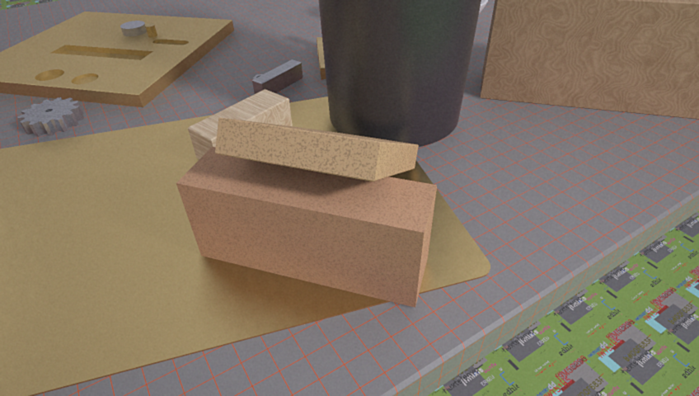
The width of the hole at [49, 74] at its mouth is 2.5cm.
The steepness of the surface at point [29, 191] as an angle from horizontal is 0°.
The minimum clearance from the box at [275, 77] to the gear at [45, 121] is 14.7cm.
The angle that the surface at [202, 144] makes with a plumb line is 0°.
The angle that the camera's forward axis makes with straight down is 50°.
